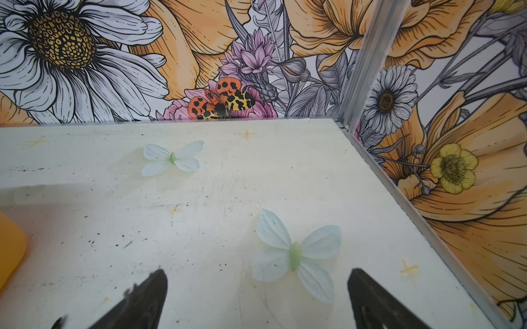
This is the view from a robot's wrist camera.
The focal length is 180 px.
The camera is 20.7 centimetres above the tabletop.
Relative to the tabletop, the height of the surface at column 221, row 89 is 4.0 centimetres.
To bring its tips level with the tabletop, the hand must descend 10.5 centimetres.
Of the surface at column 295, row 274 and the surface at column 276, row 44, the surface at column 276, row 44 is higher.
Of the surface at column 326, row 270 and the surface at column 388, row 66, the surface at column 326, row 270 is lower.
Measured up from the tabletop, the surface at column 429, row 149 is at 3.6 centimetres.
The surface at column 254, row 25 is 14.7 centimetres above the tabletop.
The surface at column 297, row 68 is 7.8 centimetres above the tabletop.
